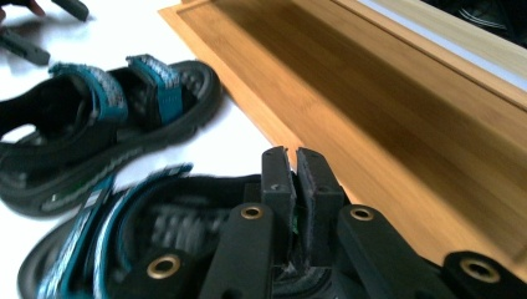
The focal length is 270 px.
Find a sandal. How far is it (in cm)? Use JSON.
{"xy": [112, 115], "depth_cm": 17.9}
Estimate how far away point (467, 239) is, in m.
0.184
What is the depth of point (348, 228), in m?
0.067
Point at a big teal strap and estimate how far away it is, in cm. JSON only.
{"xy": [158, 71], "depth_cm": 20.6}
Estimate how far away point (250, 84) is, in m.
0.281
